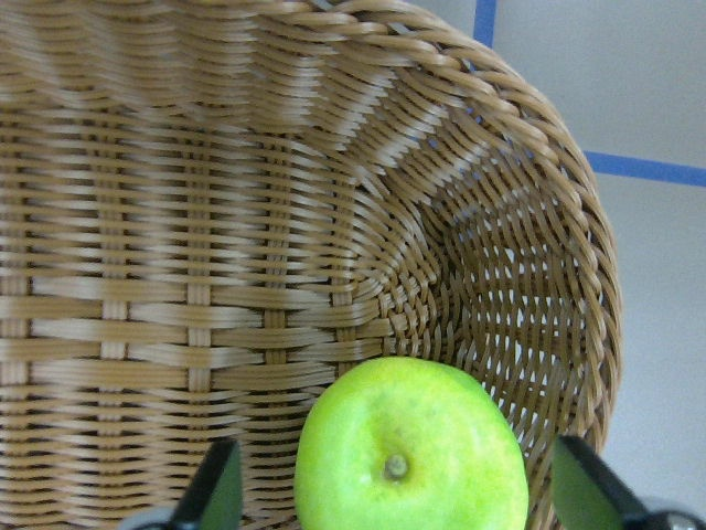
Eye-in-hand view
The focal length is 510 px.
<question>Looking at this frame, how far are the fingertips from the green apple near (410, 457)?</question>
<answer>Estimated at 21 millimetres.</answer>
